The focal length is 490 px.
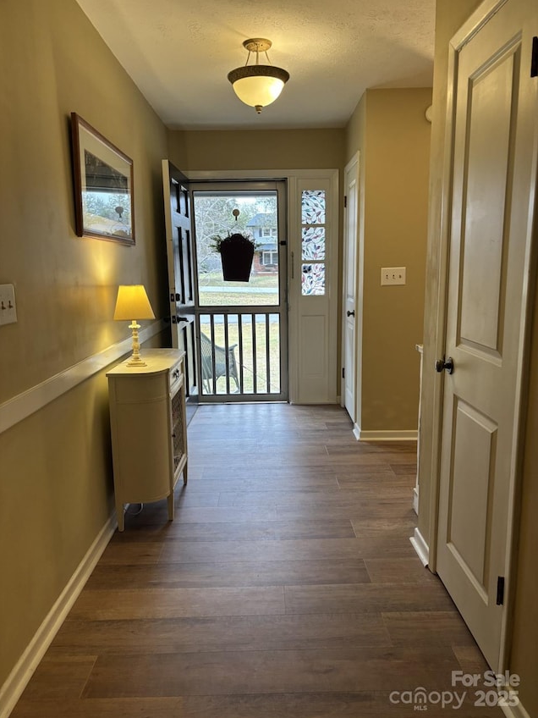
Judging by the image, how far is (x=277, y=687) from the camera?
1514mm

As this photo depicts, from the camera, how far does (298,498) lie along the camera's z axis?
8.96 feet

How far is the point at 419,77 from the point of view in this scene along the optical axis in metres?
3.12

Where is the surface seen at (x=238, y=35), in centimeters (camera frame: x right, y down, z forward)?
(-16, -164, 248)

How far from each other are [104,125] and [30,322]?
134 cm

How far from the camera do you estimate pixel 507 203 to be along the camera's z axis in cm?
141

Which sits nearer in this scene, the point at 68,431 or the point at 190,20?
the point at 68,431

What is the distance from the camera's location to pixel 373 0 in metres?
2.18

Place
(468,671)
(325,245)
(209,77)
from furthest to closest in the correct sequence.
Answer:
(325,245) > (209,77) > (468,671)

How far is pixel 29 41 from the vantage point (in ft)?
5.45

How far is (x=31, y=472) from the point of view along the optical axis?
1634 mm

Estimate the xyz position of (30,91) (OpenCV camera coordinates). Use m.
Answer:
(-0.81, -0.91, 1.67)

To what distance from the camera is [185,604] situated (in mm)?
1898

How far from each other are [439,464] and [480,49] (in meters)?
1.48

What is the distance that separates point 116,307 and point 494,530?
72.2 inches

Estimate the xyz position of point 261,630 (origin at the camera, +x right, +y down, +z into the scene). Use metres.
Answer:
(-0.03, 0.97, 1.75)

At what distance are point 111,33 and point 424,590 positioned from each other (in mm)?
2924

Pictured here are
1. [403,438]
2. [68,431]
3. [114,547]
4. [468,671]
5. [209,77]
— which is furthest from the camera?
[403,438]

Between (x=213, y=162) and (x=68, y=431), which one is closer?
(x=68, y=431)

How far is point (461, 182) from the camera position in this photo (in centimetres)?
174

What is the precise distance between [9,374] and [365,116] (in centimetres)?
291

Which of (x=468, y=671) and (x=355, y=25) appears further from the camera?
(x=355, y=25)

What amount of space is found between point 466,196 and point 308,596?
63.3 inches
